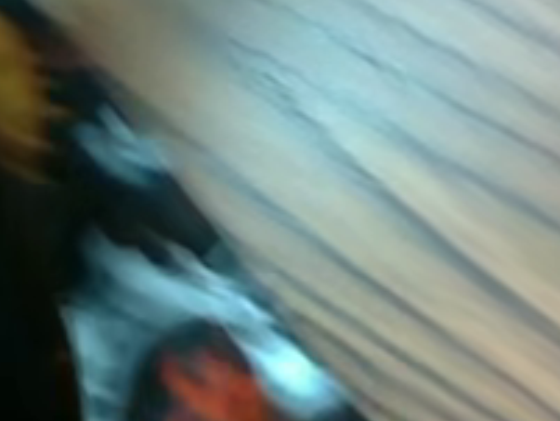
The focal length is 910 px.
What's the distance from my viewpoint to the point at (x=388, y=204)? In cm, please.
14 cm
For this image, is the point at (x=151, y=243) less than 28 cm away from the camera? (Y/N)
Y
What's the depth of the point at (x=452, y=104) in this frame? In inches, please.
6 in
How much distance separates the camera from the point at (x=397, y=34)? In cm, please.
14 cm
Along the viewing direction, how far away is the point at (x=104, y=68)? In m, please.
0.13 m
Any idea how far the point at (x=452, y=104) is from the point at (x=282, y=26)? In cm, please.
3 cm
